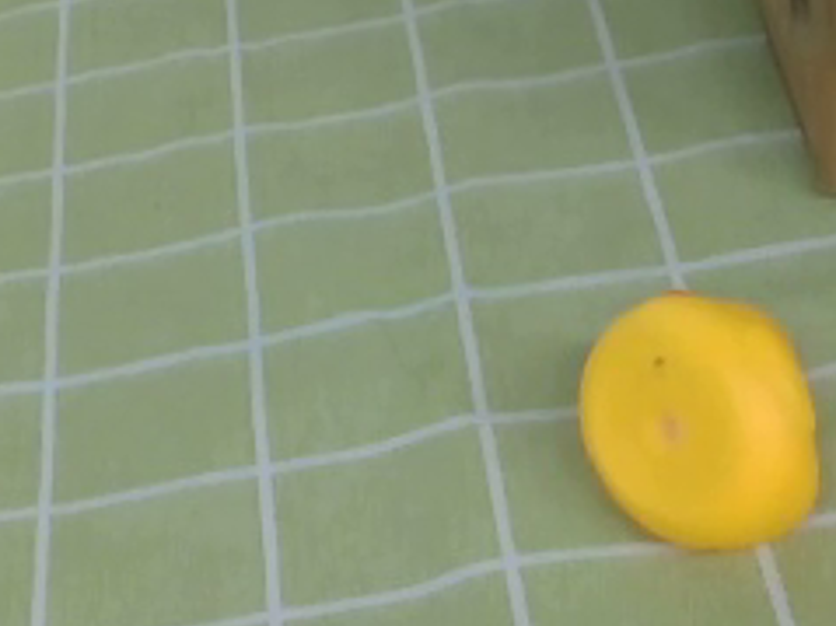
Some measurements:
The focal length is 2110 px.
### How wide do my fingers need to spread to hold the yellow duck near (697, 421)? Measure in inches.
1.9 inches

